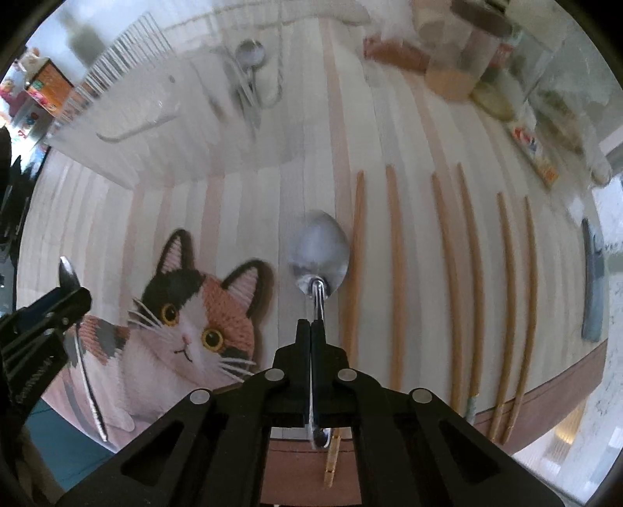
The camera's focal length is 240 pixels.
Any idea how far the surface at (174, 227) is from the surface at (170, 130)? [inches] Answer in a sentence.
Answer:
The surface at (170, 130) lies at a distance from the surface at (174, 227) of about 3.9 in.
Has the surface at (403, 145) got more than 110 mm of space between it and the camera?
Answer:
yes
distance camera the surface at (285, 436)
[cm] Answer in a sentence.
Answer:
In this image, the depth of the surface at (285, 436) is roughly 13.0 cm.
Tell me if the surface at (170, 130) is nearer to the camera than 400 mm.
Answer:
yes
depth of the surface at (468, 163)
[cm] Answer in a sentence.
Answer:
The camera is separated from the surface at (468, 163) by 15.5 cm.
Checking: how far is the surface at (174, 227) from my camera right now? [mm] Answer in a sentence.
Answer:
The surface at (174, 227) is at a depth of 149 mm.
